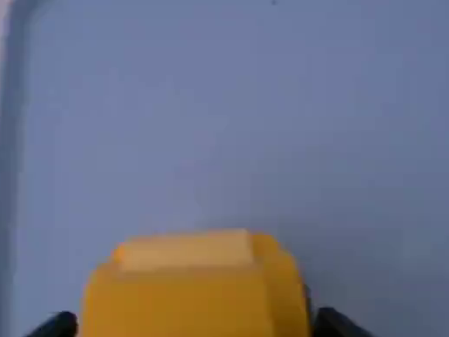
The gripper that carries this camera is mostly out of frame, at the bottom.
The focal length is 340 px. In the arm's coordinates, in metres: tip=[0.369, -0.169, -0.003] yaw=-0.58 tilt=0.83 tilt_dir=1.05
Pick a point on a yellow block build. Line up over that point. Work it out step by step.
Yellow block build: at (184, 306)
Going straight down, the gripper lands at: (197, 329)
Error right in the image ~ -0.001 m
Error up in the image ~ 0.004 m
Image right, in the arm's axes = (cos(yaw), sin(yaw)) = (cos(-0.58), sin(-0.58)) = (0.836, -0.548)
Image up, in the arm's axes = (-sin(yaw), cos(yaw)) = (0.548, 0.836)
Move = error right * image right + error up * image up = -0.001 * (0.836, -0.548) + 0.004 * (0.548, 0.836) = (0.001, 0.004) m
New position = tip + move = (0.369, -0.169) + (0.001, 0.004) = (0.370, -0.165) m
Length of the move = sqrt(0.001**2 + 0.004**2) = 0.004 m
Lined up already (within 0.02 m)? 0.004 < 0.02, so yes
